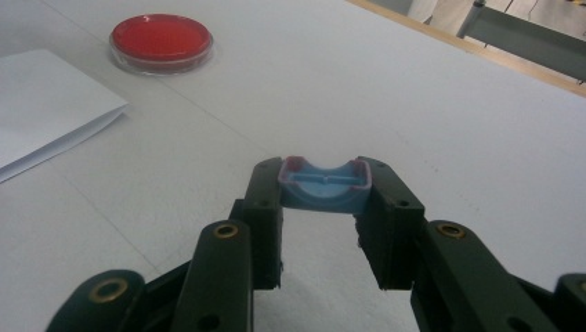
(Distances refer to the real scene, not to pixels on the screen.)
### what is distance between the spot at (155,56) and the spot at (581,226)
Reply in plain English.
The segment joining the spot at (155,56) and the spot at (581,226) has a length of 31.5 cm.

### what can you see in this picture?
there's a round red dish, a folded white sheet, and a small bluish clear piece held between dark gripper fingers, all over a white surface.

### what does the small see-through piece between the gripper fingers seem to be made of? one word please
plastic

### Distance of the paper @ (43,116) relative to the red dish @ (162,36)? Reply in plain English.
Measured point to point, the red dish @ (162,36) and the paper @ (43,116) are 11.2 cm apart.

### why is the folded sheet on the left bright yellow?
it isn't yellow, the folded sheet on the left is white.

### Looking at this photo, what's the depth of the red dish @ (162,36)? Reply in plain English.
Measured from the camera, the red dish @ (162,36) is 24.6 cm away.

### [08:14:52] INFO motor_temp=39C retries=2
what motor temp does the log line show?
the log line shows a motor temp of 39 c.

